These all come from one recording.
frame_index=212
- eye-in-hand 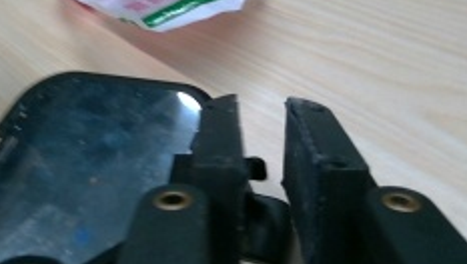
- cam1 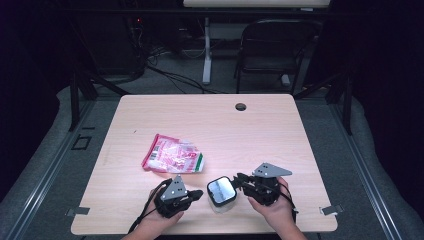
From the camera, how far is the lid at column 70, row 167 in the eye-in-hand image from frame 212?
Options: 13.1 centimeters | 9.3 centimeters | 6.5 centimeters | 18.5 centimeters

13.1 centimeters

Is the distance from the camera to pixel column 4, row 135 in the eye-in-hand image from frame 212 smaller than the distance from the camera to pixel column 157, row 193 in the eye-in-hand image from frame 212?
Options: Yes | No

No

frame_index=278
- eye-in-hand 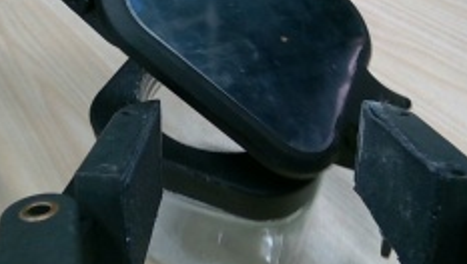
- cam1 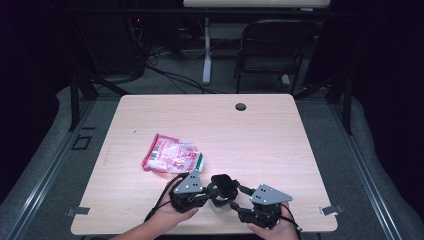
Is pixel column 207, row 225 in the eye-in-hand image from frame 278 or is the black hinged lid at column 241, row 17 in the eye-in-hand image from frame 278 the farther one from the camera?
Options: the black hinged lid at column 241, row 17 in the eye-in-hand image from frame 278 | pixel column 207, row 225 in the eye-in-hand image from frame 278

pixel column 207, row 225 in the eye-in-hand image from frame 278

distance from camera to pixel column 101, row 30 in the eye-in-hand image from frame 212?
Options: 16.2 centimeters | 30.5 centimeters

30.5 centimeters

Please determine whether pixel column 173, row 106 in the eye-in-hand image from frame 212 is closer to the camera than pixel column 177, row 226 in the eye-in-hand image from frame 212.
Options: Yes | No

No

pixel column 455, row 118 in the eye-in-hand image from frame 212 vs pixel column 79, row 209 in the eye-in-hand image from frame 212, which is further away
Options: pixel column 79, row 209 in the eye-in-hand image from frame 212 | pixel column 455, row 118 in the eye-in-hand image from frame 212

pixel column 455, row 118 in the eye-in-hand image from frame 212

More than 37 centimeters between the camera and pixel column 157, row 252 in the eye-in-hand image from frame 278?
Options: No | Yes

No

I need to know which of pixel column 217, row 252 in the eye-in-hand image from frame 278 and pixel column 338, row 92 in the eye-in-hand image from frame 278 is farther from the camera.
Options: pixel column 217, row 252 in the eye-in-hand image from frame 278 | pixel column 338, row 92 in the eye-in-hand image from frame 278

pixel column 217, row 252 in the eye-in-hand image from frame 278

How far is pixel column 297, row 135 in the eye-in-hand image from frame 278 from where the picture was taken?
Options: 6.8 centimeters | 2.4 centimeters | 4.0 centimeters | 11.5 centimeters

11.5 centimeters

